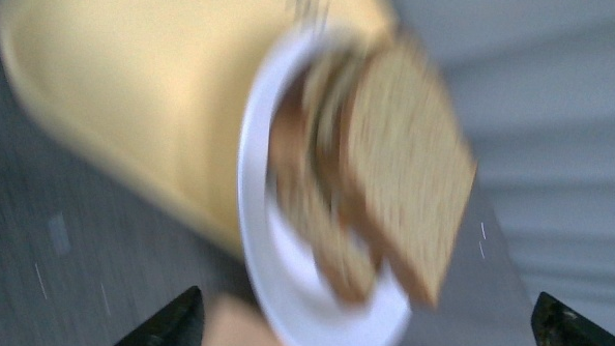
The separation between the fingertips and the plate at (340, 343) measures 15.5 centimetres.
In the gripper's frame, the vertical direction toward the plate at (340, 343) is down.
